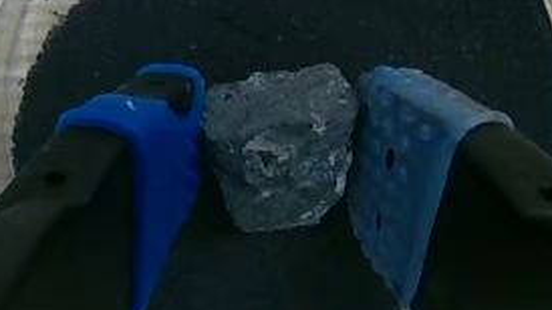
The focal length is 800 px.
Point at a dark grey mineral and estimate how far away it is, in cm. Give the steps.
Location: (277, 127)
Opposite edges: (210, 159), (349, 140)
Span in the image = sqrt((349 - 210)^2 + (159 - 140)^2) = 140 px
True span ≈ 2.3 cm
Distance from the camera = focal length * true span / span in the image = 800 * 2.3 / 140 = 13.1 cm
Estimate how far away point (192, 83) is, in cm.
13.1
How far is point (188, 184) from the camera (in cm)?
13.7
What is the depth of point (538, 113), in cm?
12.6
